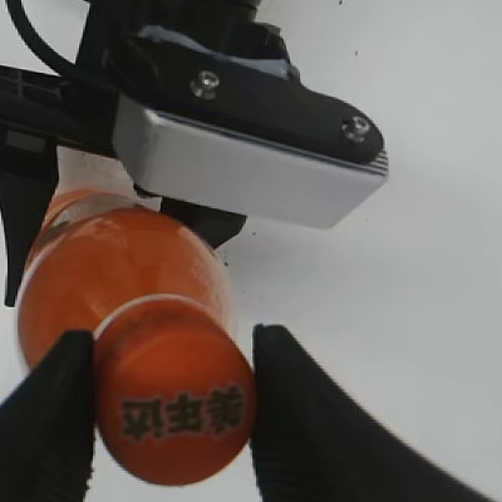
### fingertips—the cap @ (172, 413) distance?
0.7 cm

